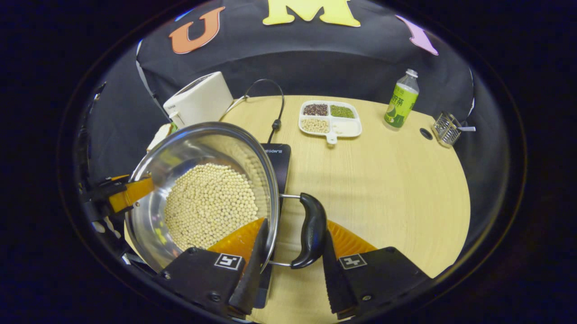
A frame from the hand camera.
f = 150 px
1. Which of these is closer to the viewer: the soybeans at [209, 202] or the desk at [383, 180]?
soybeans
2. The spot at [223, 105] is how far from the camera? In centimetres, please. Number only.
41.1
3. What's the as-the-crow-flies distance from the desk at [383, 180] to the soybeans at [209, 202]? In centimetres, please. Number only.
32.1
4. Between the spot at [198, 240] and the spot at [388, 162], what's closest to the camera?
spot at [198, 240]
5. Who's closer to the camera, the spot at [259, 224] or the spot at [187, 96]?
spot at [259, 224]
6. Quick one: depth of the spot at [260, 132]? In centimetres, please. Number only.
35.6
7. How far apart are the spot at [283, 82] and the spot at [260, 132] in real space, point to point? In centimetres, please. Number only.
32.8
